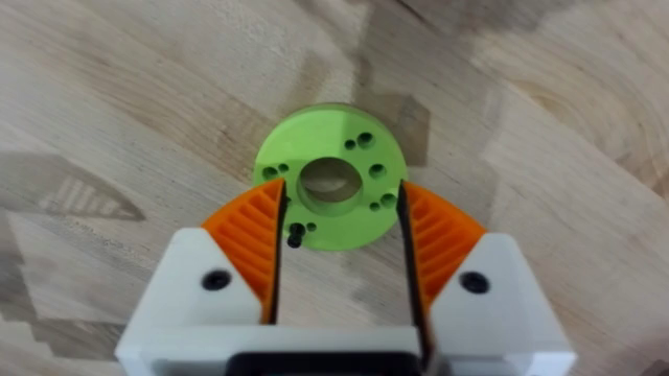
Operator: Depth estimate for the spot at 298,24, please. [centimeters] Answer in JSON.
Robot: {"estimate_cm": 20.5}
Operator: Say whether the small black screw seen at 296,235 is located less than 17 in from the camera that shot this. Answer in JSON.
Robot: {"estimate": true}
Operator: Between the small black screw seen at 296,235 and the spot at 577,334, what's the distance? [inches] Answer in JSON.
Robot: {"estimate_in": 8.7}
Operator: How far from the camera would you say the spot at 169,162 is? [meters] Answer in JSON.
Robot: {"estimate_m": 0.240}
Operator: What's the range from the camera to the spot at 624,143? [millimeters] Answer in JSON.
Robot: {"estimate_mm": 221}
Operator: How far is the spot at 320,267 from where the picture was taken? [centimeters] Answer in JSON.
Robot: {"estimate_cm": 26.6}
